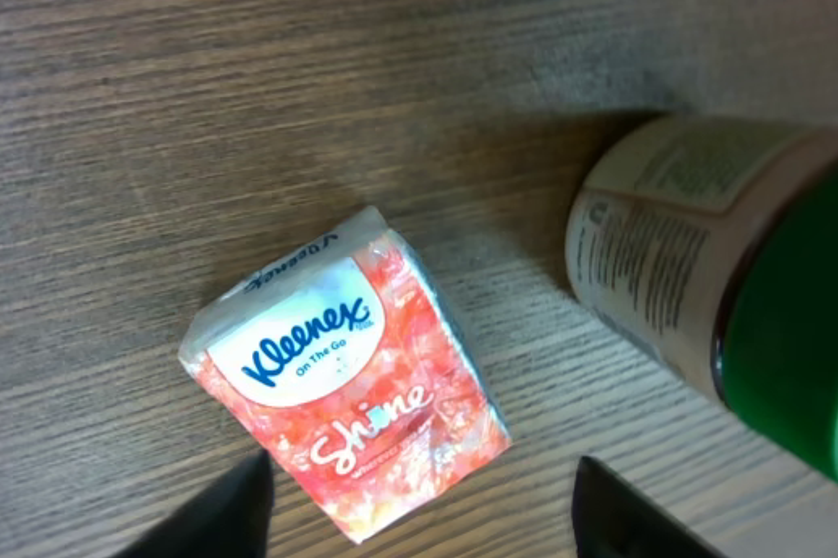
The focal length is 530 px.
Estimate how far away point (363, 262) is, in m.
0.113
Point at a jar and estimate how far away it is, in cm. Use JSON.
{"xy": [756, 246], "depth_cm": 9.8}
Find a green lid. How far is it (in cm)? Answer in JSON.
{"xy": [835, 332], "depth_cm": 8.6}
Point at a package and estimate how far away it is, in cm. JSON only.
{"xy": [324, 351], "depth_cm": 11.6}
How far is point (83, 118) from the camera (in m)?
0.109
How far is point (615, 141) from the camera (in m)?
0.150
